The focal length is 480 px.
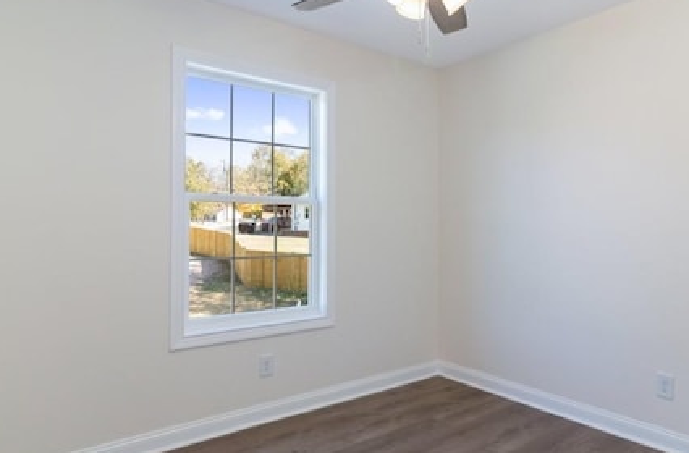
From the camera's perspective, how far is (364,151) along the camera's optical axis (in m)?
3.53

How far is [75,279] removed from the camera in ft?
8.39

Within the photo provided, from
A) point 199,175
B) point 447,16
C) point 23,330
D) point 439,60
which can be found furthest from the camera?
point 439,60

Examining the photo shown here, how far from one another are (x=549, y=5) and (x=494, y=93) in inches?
32.1

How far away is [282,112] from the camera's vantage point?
3.33 m

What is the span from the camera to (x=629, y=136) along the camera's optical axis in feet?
8.54

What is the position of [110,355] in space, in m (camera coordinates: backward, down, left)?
(-2.63, 0.67, 1.19)

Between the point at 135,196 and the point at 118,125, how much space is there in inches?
14.7

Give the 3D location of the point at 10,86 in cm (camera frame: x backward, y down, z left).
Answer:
(-244, -64, 151)

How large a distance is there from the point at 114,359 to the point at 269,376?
887 millimetres

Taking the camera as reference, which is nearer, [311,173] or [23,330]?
[23,330]

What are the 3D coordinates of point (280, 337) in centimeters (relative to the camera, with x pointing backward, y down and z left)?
(-315, 72, 40)

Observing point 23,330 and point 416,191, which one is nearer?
point 23,330

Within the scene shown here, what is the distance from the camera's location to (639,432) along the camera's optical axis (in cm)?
250

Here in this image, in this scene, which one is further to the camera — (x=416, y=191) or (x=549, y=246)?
(x=416, y=191)

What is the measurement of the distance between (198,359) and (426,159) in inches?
88.1

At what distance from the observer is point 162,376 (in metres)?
2.77

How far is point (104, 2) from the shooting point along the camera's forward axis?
8.68 feet

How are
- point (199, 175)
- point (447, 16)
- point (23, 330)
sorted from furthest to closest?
point (199, 175) > point (23, 330) > point (447, 16)

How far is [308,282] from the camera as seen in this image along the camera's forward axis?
344cm

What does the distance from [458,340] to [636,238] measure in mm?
1637

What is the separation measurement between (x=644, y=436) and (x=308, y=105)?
117 inches

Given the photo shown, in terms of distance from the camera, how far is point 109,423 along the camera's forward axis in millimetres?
2613
